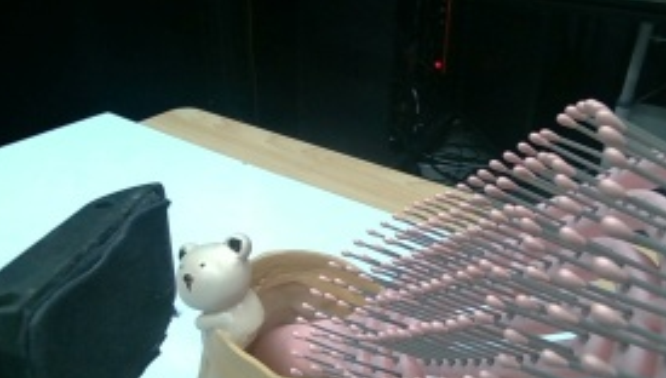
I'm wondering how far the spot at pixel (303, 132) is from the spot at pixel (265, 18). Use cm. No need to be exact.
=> approx 34cm
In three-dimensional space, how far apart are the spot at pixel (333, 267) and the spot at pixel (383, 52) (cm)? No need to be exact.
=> Straight line: 131cm.
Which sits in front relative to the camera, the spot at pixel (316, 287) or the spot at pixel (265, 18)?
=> The nearer one is the spot at pixel (316, 287).
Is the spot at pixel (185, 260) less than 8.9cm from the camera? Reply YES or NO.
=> NO
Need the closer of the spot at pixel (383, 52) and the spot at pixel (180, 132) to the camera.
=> The spot at pixel (180, 132), I think.
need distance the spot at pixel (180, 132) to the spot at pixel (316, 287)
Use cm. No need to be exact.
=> They're about 39cm apart.
